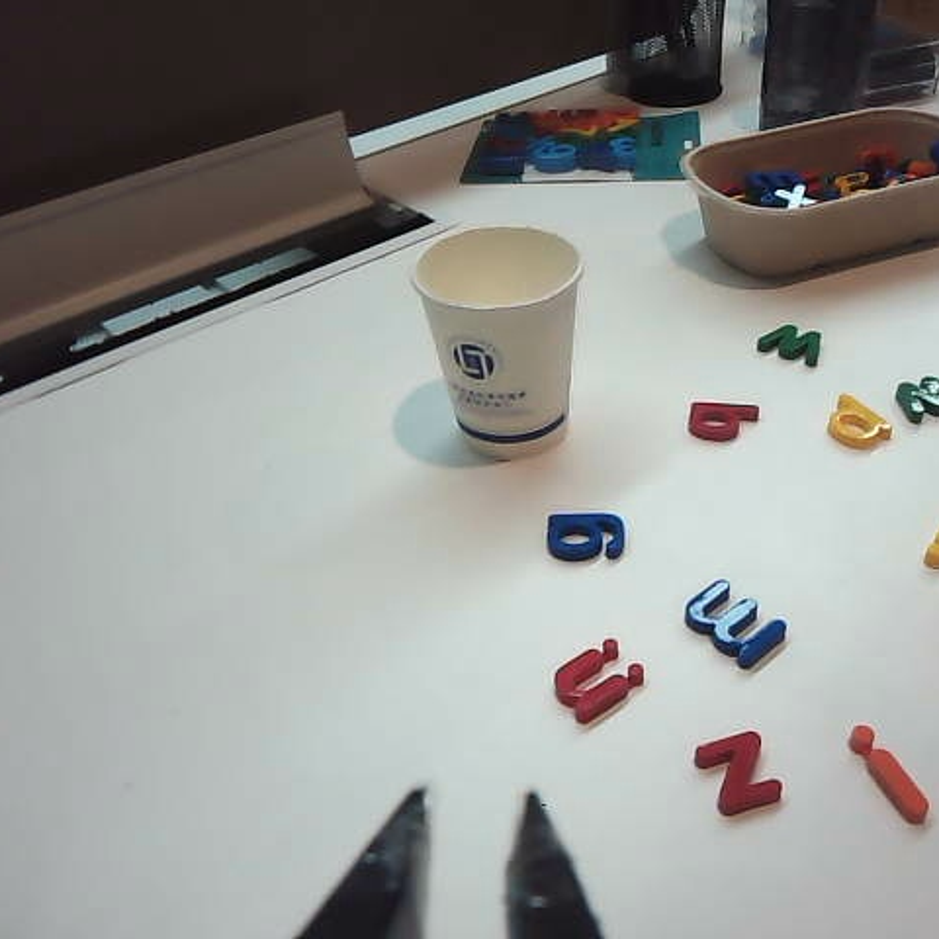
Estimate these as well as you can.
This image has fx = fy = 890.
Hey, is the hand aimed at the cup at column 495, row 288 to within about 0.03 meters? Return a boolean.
false
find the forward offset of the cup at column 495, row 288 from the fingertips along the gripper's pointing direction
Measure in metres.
Moving straight along its axis, the tool tip reaches the level of the cup at column 495, row 288 after 0.336 meters.
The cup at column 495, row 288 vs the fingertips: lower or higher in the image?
In the image, the cup at column 495, row 288 appears higher than the fingertips.
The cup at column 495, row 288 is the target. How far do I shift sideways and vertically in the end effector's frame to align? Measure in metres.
The in-plane displacement from the gripper axis to the cup at column 495, row 288 amounts to 0.023 meters left and 0.045 meters down.
